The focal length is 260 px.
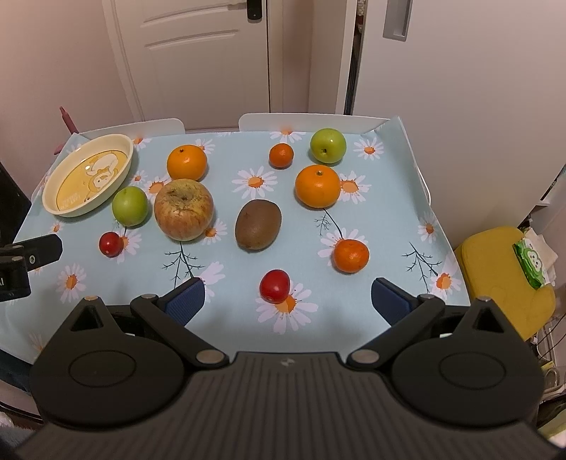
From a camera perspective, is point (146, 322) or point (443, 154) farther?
point (443, 154)

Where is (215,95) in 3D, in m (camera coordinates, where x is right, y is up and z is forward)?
(-0.376, 0.647, 1.259)

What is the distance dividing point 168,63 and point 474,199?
1.462 metres

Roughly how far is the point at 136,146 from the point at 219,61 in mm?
918

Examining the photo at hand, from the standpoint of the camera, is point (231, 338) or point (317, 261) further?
point (317, 261)

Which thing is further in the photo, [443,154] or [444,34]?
[443,154]

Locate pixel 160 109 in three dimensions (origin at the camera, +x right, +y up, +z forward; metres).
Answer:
(-0.721, 0.620, 1.297)

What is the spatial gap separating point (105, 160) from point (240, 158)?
10.73 inches

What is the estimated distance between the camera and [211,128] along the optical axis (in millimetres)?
1430

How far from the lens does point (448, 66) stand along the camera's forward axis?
1.266 feet

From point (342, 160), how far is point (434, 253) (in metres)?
0.203

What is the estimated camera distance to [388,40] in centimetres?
36.8

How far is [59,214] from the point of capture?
0.296 m

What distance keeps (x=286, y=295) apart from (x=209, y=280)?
8.8 centimetres

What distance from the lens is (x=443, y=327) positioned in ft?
0.247

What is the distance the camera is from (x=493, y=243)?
0.695m

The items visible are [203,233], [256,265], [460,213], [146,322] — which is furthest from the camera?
[460,213]

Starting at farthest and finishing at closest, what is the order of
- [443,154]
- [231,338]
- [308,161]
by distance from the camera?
[443,154]
[308,161]
[231,338]

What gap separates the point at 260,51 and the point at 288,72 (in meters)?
0.177

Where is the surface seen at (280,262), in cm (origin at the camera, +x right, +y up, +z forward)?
(-0.7, -5.0, 29.5)

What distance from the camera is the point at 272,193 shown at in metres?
0.362

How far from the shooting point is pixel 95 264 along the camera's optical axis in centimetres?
28.3

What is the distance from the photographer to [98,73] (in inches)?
35.77
